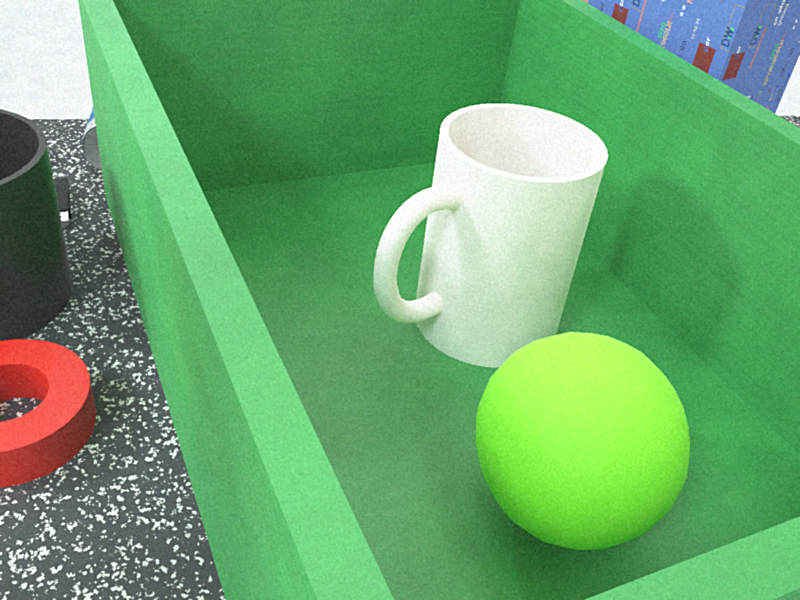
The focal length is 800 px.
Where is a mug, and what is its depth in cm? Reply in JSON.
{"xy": [495, 231], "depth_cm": 32.9}
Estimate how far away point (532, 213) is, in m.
0.32
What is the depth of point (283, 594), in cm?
17.2
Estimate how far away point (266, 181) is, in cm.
48.2
